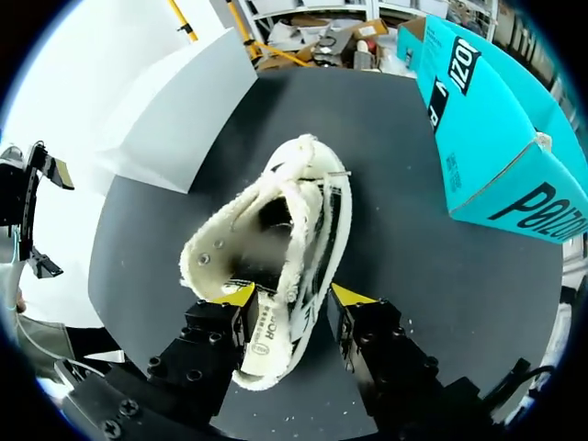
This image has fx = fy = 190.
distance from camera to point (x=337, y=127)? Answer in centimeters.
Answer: Roughly 24.9 centimeters.
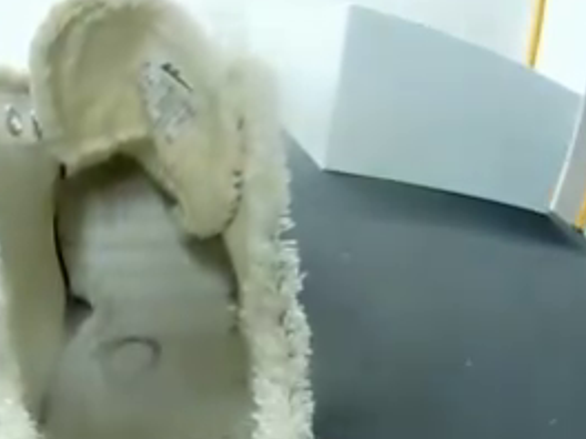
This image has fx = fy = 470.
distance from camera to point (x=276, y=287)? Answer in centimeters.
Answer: Roughly 10.2 centimeters.
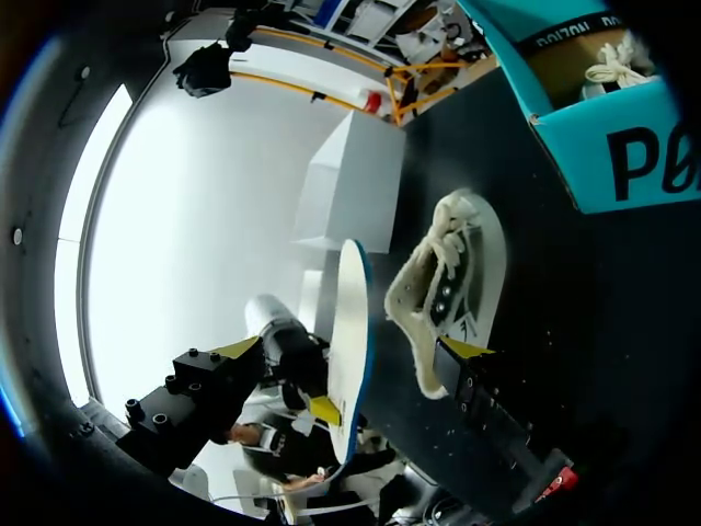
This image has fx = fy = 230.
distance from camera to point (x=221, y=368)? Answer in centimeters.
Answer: Roughly 7.0 centimeters.
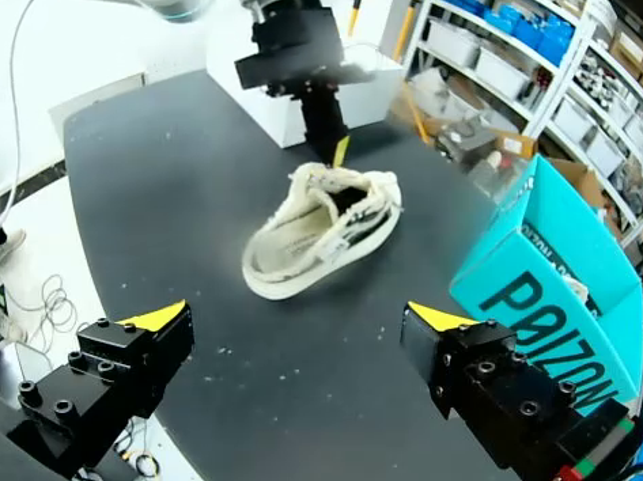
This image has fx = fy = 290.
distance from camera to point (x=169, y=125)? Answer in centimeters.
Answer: Roughly 46.8 centimeters.
